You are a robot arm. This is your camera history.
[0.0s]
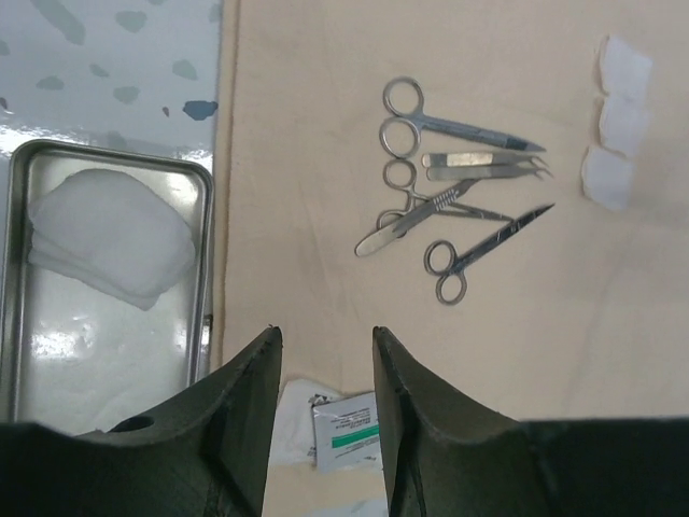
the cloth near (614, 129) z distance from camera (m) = 0.386
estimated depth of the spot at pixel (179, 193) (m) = 0.238
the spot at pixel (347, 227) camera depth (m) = 0.281
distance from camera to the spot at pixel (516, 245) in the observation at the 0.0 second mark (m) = 0.352
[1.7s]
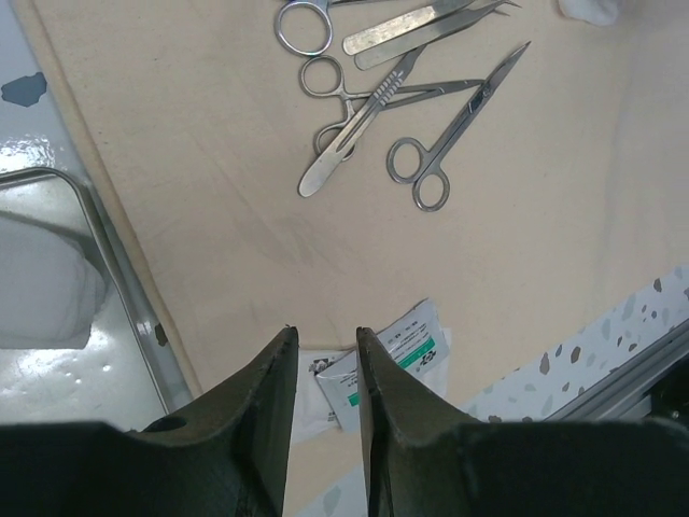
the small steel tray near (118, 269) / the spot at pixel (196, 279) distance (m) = 0.036
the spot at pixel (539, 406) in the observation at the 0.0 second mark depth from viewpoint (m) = 0.391
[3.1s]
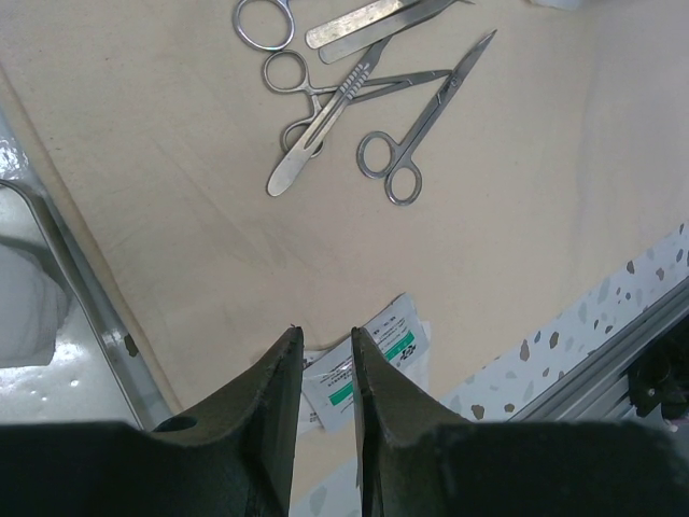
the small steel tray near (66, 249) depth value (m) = 0.190
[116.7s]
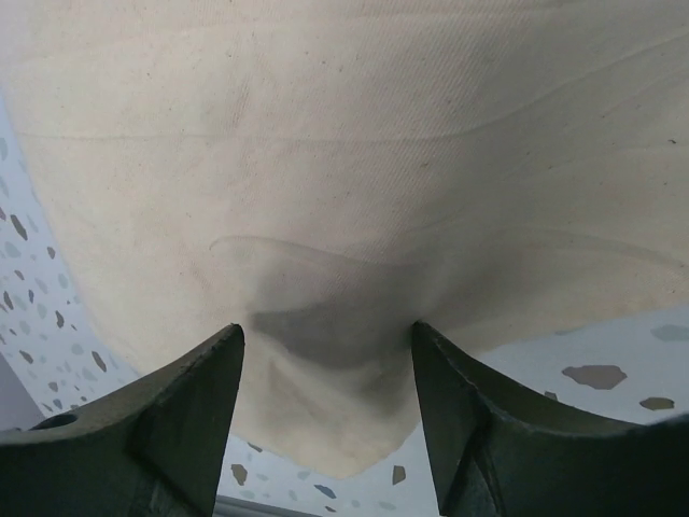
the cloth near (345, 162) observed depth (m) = 0.136
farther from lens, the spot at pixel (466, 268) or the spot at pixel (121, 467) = spot at pixel (466, 268)
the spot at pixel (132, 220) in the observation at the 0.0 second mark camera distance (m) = 0.223
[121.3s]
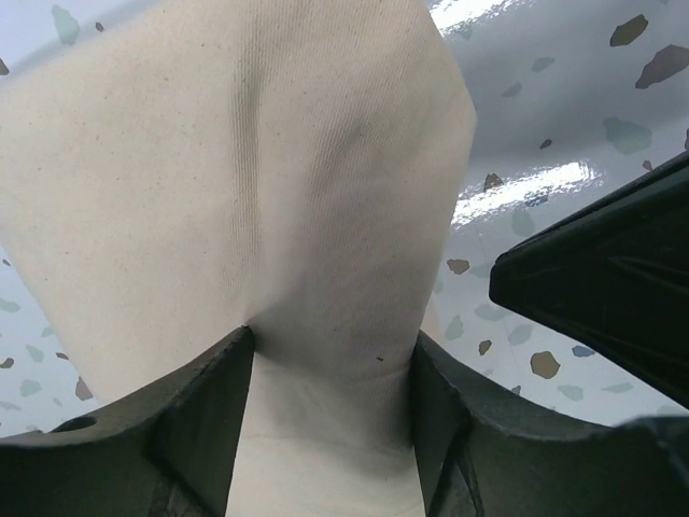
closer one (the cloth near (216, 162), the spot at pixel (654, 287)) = spot at pixel (654, 287)
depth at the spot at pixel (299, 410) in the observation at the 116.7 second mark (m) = 0.184
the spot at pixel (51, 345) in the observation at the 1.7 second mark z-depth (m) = 0.196
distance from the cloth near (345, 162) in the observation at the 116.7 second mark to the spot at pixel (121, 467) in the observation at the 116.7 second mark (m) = 0.101
